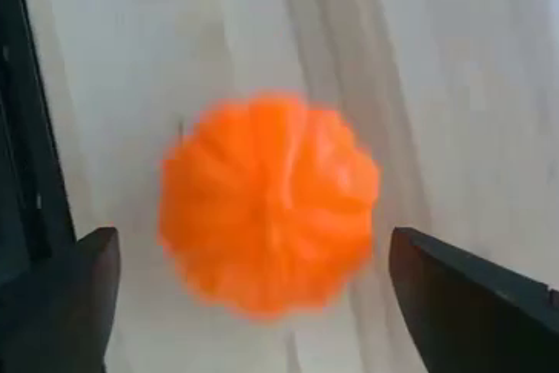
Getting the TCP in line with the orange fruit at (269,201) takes 0.00 m to the left and 0.01 m up.
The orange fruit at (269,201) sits 0.11 m from the camera.
